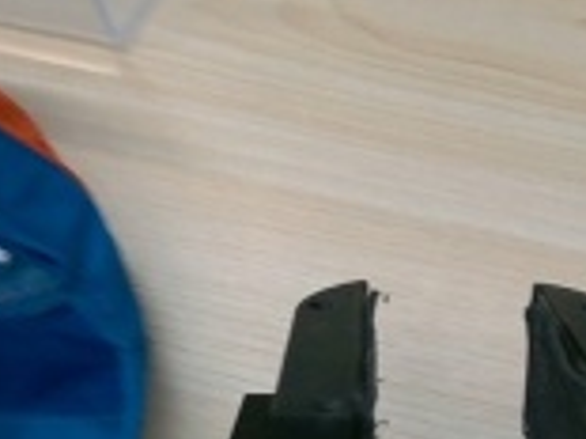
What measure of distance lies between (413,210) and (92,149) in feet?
0.255

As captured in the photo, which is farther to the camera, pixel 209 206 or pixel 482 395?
pixel 209 206

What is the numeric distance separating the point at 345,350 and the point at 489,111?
12.1cm

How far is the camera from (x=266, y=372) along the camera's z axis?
161 mm

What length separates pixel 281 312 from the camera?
0.168 meters

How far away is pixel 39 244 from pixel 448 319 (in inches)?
3.07

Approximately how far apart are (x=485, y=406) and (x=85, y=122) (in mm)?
118

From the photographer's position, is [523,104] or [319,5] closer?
[523,104]

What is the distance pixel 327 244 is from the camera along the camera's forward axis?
6.95 inches

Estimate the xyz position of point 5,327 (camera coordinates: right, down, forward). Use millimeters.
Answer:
(-55, 21, 164)

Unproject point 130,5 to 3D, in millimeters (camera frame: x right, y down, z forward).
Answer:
(-42, -56, 229)

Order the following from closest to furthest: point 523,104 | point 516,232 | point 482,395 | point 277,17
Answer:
1. point 482,395
2. point 516,232
3. point 523,104
4. point 277,17

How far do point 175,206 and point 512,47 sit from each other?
9.1cm

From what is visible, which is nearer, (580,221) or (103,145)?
(580,221)

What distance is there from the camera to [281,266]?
0.573 feet

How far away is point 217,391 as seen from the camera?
160mm

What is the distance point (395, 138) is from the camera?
0.191 meters

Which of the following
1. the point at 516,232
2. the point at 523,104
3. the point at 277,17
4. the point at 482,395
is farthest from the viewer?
the point at 277,17

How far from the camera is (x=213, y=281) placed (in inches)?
6.89

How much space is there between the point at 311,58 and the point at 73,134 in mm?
60

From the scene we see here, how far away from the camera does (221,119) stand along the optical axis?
20.2cm

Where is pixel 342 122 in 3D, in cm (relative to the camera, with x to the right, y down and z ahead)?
(1.2, -2.2, 19.6)

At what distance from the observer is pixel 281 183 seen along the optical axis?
0.617ft
